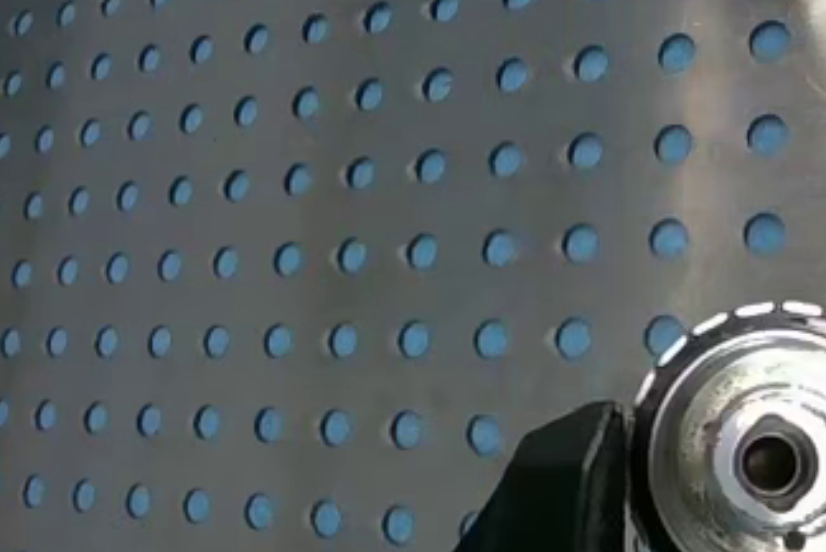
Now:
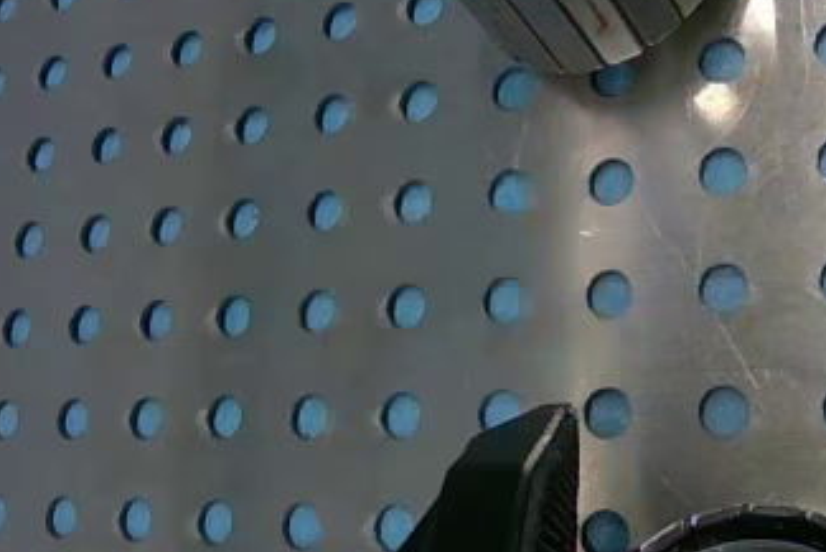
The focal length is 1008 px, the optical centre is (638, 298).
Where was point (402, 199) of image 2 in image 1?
[579, 59]
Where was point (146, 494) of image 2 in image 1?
[354, 318]
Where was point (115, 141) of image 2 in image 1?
[322, 22]
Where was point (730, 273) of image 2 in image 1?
out of view
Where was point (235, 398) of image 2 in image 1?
[432, 234]
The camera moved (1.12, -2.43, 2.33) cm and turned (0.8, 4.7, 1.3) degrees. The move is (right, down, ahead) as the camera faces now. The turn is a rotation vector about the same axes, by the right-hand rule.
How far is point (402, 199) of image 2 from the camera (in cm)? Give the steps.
Same point in image 1: (579, 59)
Lens distortion: small
Without the rotation = (579, 59) rotated by (-0.8, -4.7, -1.3) degrees = (490, 74)
Shift in y = 74 - 199 = -125 px
Pixels from centre = 74 - 298 = -224 px
Depth = (focal length · move down - pixels from centre · move ahead) / shift = (1008 · (-2.43) - (-224) · 2.33) / (-125) = (-2449.44 - (-521.92)) / (-125) = -1927.52 / (-125) = 15.4 cm
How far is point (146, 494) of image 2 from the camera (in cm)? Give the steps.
Same point in image 1: (354, 318)
Lens distortion: small
Without the rotation = (354, 318) rotated by (-0.8, -4.7, -1.3) degrees = (263, 340)
Shift in y = 340 - 494 = -154 px
Pixels from centre = 340 - 298 = 42 px
Depth = (focal length · move down - pixels from centre · move ahead) / shift = (1008 · (-2.43) - 42 · 2.33) / (-154) = (-2449.44 - 97.86) / (-154) = -2547.3 / (-154) = 16.5 cm
